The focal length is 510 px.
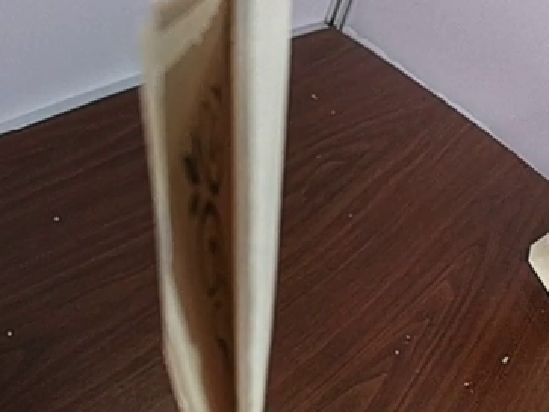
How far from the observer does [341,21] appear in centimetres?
89.9

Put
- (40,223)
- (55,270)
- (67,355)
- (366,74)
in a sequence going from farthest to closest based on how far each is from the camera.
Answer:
(366,74) > (40,223) > (55,270) > (67,355)

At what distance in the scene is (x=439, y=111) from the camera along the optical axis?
29.58 inches

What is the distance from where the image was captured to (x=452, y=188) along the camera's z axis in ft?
2.053

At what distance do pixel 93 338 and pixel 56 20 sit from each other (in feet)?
1.082

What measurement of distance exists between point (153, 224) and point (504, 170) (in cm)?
50.8

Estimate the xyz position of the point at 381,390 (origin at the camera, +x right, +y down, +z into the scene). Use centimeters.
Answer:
(9.1, 15.5, 40.6)

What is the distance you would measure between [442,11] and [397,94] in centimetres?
17.8

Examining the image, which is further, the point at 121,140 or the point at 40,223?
the point at 121,140

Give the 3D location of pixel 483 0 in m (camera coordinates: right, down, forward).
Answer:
(0.335, -0.320, 0.719)

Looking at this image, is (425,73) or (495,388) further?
(425,73)

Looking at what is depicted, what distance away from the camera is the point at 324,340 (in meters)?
0.427

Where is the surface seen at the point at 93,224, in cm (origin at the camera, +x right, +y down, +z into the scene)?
(-16.5, 1.8, 44.3)

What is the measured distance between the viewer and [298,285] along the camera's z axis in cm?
46.1

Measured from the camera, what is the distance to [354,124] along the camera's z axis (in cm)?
66.3

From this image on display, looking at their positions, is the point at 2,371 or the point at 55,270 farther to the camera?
the point at 55,270

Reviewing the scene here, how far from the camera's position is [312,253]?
49.1cm

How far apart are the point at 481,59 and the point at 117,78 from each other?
0.566 meters

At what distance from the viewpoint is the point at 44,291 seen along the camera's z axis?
15.10 inches

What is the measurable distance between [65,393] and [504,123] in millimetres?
747

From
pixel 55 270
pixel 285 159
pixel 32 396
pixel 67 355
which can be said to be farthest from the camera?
pixel 285 159

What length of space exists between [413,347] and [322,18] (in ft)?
2.114

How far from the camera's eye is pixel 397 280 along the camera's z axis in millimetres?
496
